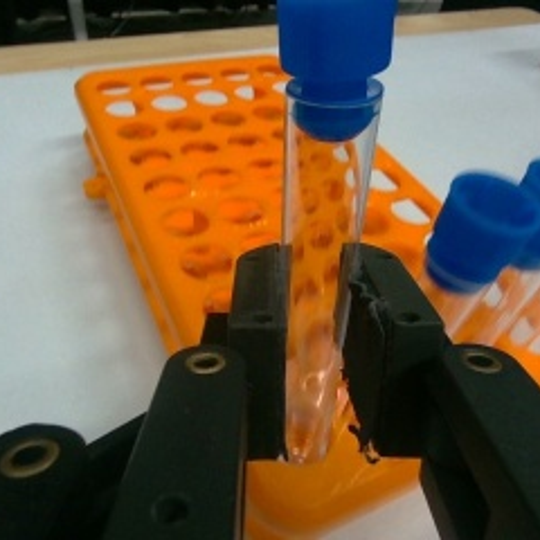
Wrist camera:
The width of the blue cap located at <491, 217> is 1.4 cm.
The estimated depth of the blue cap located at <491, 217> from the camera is 8.7 cm.
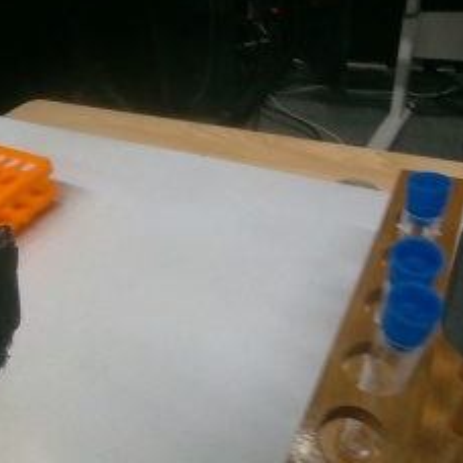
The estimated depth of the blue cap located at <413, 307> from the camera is 13.5 cm.
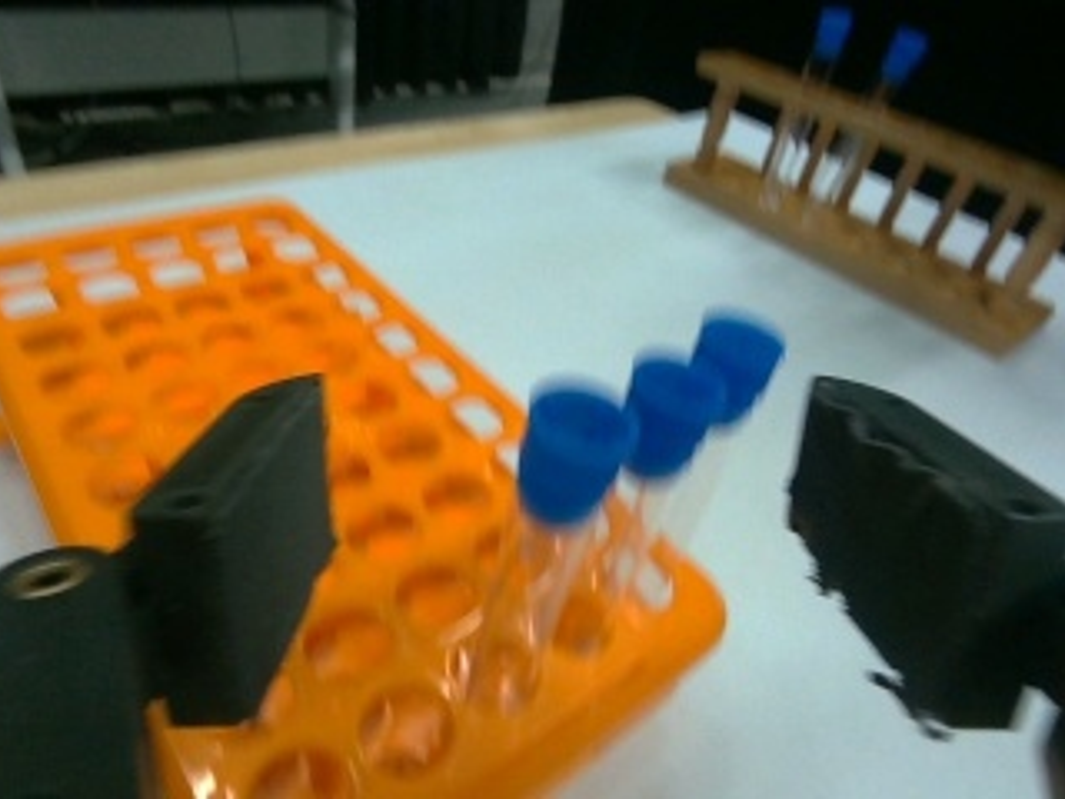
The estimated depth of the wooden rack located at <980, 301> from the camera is 40.3 cm.
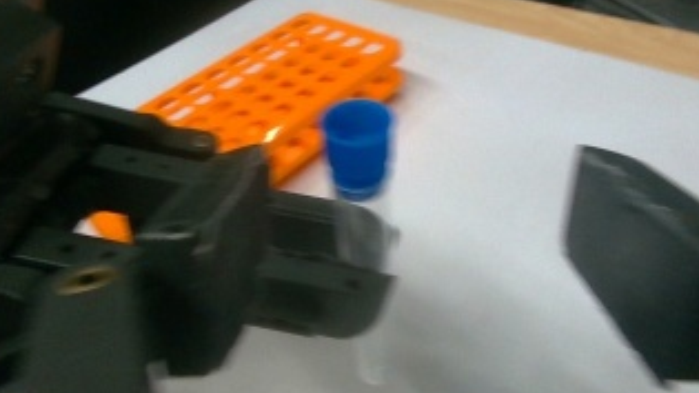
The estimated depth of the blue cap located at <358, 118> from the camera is 10.5 cm.
